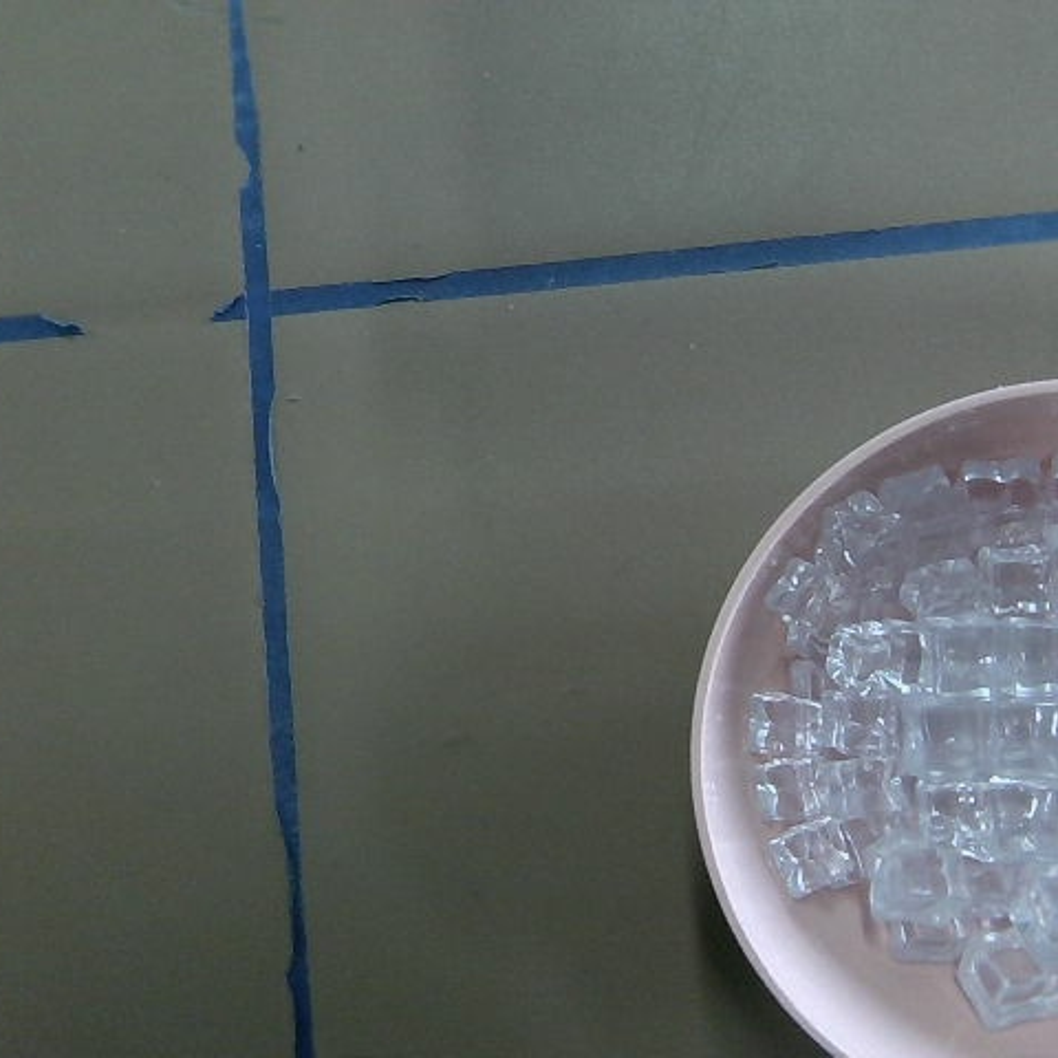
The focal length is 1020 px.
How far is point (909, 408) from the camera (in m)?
0.365
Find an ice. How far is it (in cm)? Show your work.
Location: (1010, 990)
Edges: (964, 989), (1041, 969)
Size in pixels = √((1041 − 964)² + (989 − 969)²) = 80 px
Physical size ≈ 2.4 cm
Distance = focal length × physical size / size in pixels = 1020 × 2.4 / 80 = 30.6 cm
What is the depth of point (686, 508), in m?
0.375
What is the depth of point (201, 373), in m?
0.398
